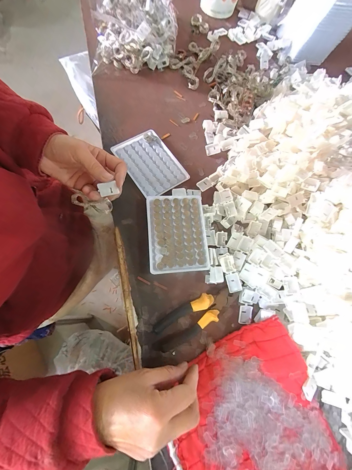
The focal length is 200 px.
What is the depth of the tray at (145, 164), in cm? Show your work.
Edges: (131, 138), (170, 190)
Physical size ≈ 12.2 cm
Size in pixels = √((170 − 131)² + (190 − 138)²) = 65 px
Depth = focal length × physical size ÷ size in pixels = 200 × 12.2 ÷ 65 = 37.5 cm
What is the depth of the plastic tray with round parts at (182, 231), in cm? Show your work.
Edges: (178, 189), (178, 272)
Physical size ≈ 13.9 cm
Size in pixels = 272 − 189 = 83 px
Depth = focal length × physical size ÷ size in pixels = 200 × 13.9 ÷ 83 = 33.5 cm
